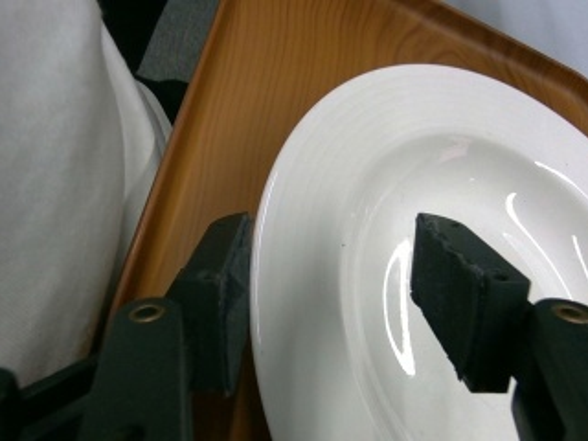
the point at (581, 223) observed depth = 0.184 metres
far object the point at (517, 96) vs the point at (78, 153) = The point at (517, 96)
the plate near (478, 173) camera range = 0.181 metres
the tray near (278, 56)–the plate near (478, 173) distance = 0.108 metres
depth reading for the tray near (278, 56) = 0.190 metres
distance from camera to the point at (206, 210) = 0.146 metres
